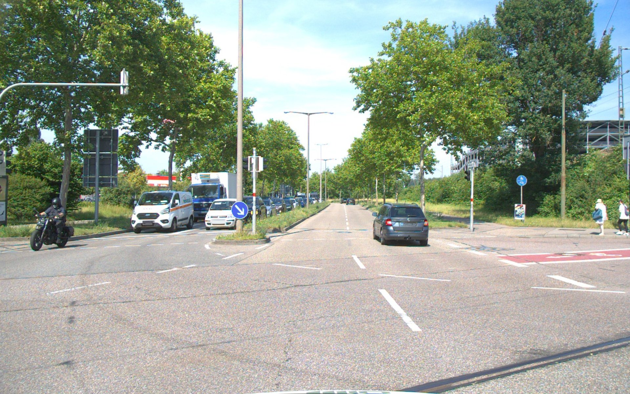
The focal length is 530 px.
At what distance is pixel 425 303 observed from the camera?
7967mm

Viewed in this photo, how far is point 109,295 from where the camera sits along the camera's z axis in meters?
8.61

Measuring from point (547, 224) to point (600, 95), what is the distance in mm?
19834

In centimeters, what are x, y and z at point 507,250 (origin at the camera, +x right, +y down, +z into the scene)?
(613, 176, 1730)

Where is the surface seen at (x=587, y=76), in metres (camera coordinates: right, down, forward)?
(18.75, -7.83, 37.14)

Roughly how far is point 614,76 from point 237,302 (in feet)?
139

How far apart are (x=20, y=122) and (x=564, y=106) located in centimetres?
3149

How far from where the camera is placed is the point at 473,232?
27.1 m

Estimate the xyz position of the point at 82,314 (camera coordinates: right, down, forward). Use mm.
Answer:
(-3202, 1549, 7149)

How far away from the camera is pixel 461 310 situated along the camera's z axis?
746 cm

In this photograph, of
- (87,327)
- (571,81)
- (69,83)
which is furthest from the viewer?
(571,81)

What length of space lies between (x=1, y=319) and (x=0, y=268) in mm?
6448

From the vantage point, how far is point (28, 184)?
33.8 metres

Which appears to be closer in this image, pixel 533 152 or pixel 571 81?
pixel 571 81

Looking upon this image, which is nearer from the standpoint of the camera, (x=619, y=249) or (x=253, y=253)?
(x=253, y=253)

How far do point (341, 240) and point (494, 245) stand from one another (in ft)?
18.6

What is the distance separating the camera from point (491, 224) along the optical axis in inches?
1318

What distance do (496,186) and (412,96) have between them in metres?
26.7

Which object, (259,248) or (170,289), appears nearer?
(170,289)

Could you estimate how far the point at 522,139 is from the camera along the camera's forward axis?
37726 mm

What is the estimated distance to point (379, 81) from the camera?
33.3 meters

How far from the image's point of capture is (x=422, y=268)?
12296mm

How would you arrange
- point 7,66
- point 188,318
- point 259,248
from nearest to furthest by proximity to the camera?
point 188,318, point 259,248, point 7,66
